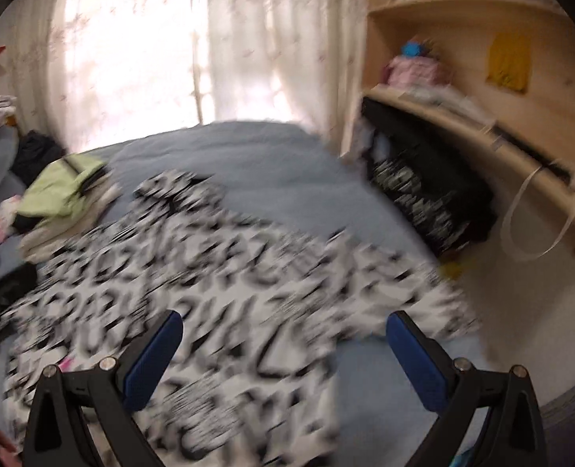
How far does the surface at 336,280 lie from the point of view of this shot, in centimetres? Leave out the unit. 38.2
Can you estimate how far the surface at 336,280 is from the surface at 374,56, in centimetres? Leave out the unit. 118.0
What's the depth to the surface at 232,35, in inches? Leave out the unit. 35.5
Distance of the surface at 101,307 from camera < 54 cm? Yes
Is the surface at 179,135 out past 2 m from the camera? No
